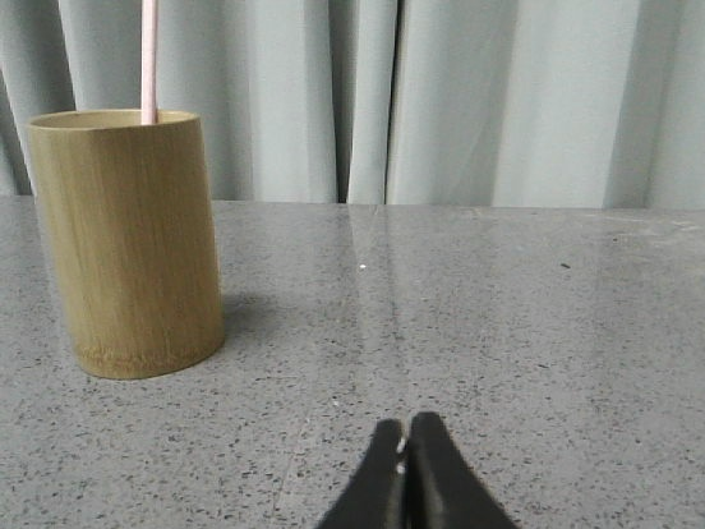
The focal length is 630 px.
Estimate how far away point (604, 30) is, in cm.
61.1
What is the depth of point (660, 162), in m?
0.69
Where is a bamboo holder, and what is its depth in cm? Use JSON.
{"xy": [123, 194], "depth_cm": 29.2}
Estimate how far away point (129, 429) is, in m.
0.29
